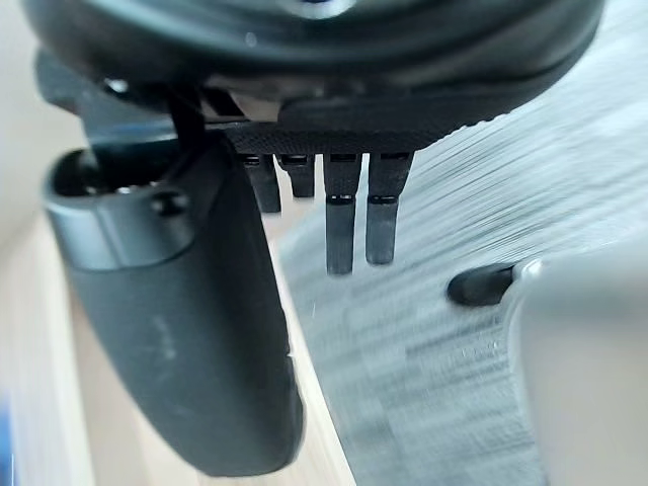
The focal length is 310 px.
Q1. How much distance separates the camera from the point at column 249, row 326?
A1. The camera is 5.9 centimetres from the point at column 249, row 326.

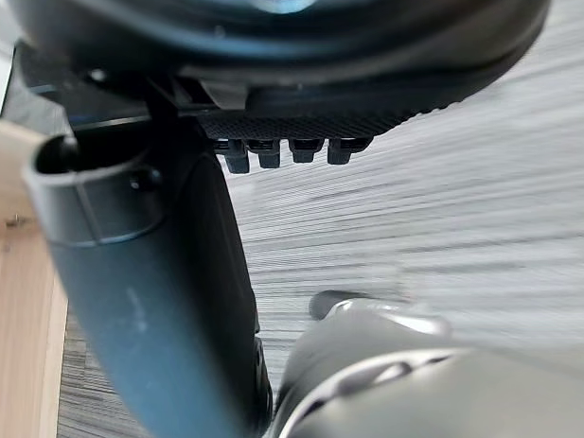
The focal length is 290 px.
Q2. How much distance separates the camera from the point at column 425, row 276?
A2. The camera is 51.2 centimetres from the point at column 425, row 276.

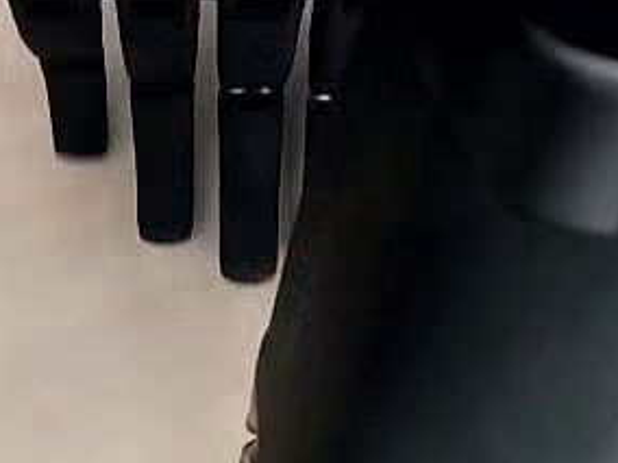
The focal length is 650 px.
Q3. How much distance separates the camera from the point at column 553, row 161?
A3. The camera is 4.9 centimetres from the point at column 553, row 161.

